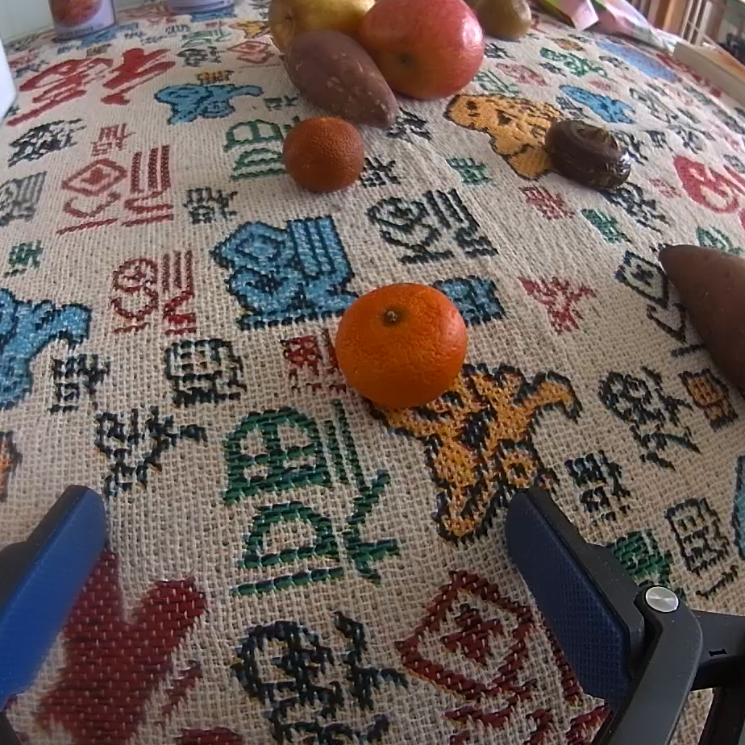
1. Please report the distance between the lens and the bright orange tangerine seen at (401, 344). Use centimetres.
Approximately 11.5 cm
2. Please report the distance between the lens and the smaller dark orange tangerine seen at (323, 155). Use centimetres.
Approximately 17.1 cm
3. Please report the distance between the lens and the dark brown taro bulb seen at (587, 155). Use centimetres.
Approximately 18.5 cm
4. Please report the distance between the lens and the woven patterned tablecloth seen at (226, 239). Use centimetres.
Approximately 17.2 cm
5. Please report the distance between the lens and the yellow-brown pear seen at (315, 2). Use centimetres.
Approximately 22.9 cm
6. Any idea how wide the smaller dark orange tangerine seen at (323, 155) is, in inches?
Approximately 1.2 in
